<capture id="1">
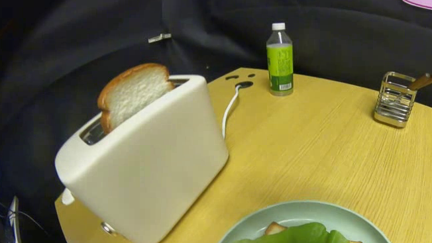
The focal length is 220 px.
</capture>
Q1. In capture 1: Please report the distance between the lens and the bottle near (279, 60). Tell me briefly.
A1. Approximately 49.2 cm.

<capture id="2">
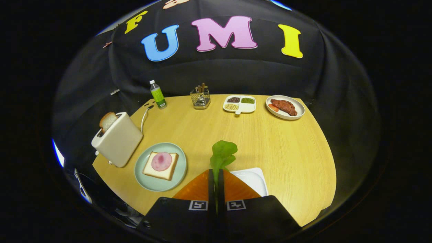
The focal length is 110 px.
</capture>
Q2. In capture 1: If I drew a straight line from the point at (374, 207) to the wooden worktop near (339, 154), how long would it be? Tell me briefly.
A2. Roughly 12.4 cm.

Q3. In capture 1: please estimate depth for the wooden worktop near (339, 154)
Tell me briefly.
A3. 30.5 cm.

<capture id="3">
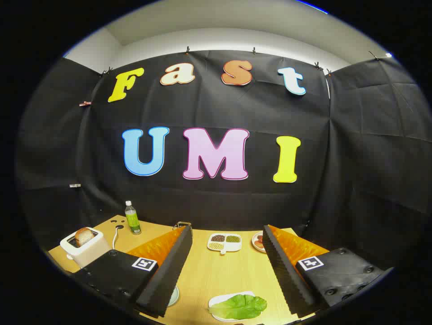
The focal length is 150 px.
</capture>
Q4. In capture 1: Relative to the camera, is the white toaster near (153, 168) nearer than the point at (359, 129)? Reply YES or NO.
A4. YES

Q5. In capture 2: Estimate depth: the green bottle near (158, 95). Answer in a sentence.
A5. The camera is 60.6 cm from the green bottle near (158, 95).

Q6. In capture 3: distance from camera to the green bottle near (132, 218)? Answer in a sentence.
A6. That's 62.3 cm.

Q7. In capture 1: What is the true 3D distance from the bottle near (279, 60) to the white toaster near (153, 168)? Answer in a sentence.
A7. It's about 40.0 cm.

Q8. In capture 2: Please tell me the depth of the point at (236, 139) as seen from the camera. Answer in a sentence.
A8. Its depth is about 38.2 cm.

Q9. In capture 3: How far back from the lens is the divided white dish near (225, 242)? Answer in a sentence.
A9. I'd say 58.2 cm.

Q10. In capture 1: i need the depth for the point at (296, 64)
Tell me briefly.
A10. Around 67.4 cm.

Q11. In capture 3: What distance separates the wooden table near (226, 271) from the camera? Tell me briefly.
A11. Looks like 39.8 cm.

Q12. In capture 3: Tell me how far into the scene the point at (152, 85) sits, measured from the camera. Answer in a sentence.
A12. It's roughly 82.1 cm from the lens.

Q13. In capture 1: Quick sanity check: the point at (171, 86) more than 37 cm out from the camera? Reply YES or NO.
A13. NO

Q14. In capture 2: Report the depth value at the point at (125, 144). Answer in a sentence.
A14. Its depth is about 33.8 cm.

